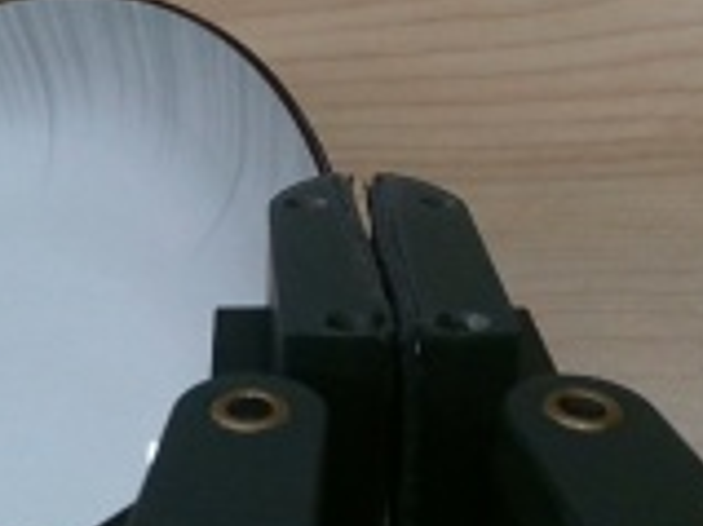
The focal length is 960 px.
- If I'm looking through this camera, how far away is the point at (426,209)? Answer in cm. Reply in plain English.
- Close to 9.7 centimetres.
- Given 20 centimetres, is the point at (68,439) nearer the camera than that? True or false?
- True
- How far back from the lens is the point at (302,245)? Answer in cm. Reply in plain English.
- It's roughly 8.8 centimetres from the lens.
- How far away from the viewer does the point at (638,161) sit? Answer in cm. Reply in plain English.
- 18.1 centimetres.
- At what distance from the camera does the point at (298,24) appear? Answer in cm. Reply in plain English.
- About 22.8 centimetres.
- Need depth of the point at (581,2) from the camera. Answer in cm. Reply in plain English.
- Depth: 20.5 centimetres.
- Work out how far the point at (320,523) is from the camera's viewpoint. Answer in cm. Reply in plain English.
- Close to 6.2 centimetres.
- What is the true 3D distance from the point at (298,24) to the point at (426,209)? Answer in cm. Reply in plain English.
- That's roughly 14.2 centimetres.
